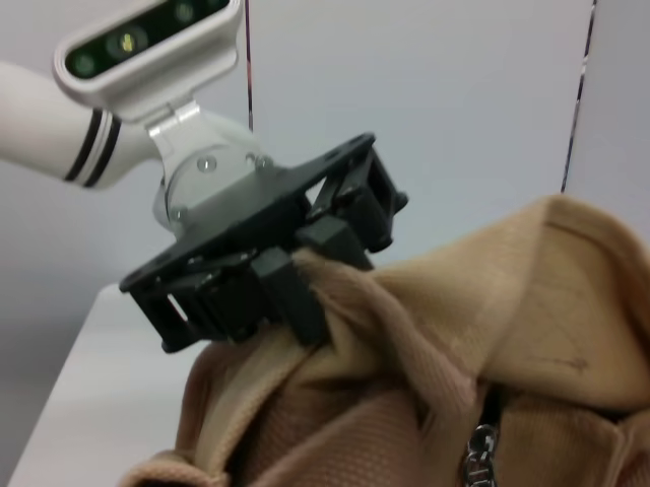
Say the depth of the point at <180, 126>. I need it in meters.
0.311 m
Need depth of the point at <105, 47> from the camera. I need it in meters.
0.278 m
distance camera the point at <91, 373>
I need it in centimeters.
61.1 cm
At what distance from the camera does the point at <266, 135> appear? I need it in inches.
29.5 in
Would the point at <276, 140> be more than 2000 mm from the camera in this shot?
no
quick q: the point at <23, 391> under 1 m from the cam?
yes
